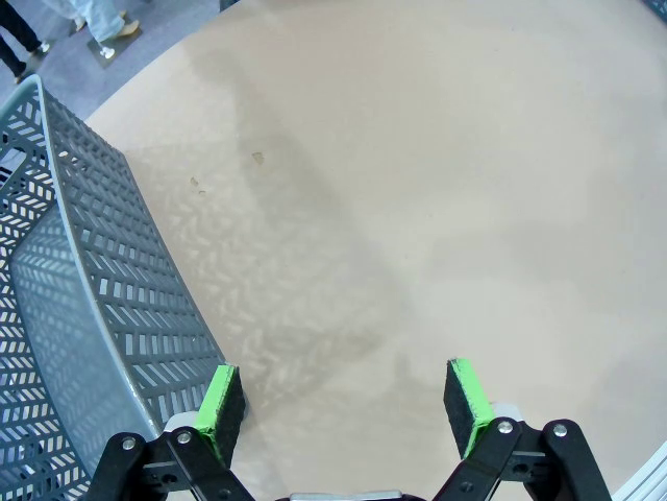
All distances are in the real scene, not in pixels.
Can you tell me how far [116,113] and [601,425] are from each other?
53.3 cm

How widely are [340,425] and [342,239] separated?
0.134 meters

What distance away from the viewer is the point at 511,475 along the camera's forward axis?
84mm

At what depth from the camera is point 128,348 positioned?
0.161m

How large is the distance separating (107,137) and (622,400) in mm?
529

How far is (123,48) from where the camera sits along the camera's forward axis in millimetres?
1559

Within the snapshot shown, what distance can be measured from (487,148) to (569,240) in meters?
0.095

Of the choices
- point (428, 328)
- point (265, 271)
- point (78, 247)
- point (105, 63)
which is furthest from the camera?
point (105, 63)

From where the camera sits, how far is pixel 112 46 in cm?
155.3

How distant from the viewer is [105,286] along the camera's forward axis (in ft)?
0.570

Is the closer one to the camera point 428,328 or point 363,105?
point 428,328

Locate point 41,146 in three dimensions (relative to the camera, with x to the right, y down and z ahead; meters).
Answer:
(-0.263, -0.095, 0.257)

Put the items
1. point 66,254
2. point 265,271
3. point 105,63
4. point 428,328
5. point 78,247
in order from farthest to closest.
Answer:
point 105,63, point 66,254, point 265,271, point 428,328, point 78,247

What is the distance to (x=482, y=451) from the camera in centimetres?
8.1

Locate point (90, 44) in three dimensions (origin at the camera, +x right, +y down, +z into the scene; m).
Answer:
(-1.424, -1.214, 1.637)

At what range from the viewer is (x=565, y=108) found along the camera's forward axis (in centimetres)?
26.4

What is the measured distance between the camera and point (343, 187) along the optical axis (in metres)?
0.279

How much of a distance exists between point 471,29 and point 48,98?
0.359 metres

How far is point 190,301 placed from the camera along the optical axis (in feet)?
0.903

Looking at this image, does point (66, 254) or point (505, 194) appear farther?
point (66, 254)

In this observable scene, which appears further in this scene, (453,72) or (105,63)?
(105,63)

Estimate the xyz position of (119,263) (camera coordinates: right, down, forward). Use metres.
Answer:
(-0.130, 0.007, 0.204)

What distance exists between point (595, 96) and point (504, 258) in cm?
18.5
